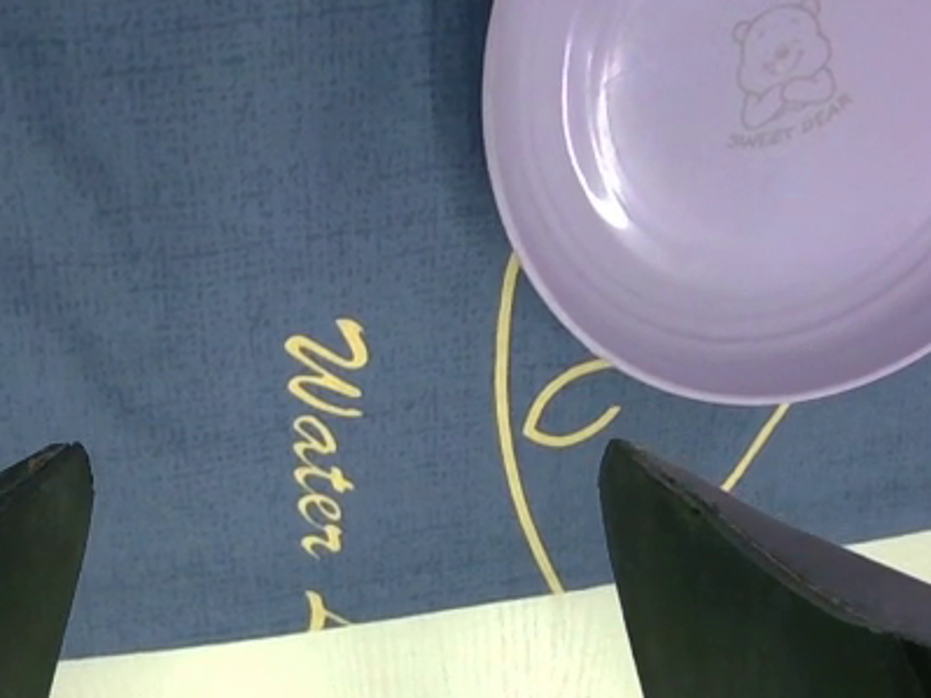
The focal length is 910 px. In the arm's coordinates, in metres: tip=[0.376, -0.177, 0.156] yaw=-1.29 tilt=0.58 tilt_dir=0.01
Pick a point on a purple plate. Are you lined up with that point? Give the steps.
Purple plate: at (778, 113)
Spot straight below the gripper: (271, 280)
Gap right in the image ≈ 0.157 m
Gap up in the image ≈ 0.046 m
Image right, in the arm's axes = (cos(yaw), sin(yaw)) = (cos(-1.29), sin(-1.29)) = (0.277, -0.961)
Image up, in the arm's axes = (-sin(yaw), cos(yaw)) = (0.961, 0.277)
Move = gap right × image right + gap up × image up = 0.157 × (0.277, -0.961) + 0.046 × (0.961, 0.277) = (0.088, -0.138) m
Goal = tip + move = (0.376, -0.177) + (0.088, -0.138) = (0.464, -0.315) m
Distance to move = √(0.088² + (-0.138)²) = 0.164 m
Lined up (within 0.02 m)? 0.164 ≥ 0.02, so no
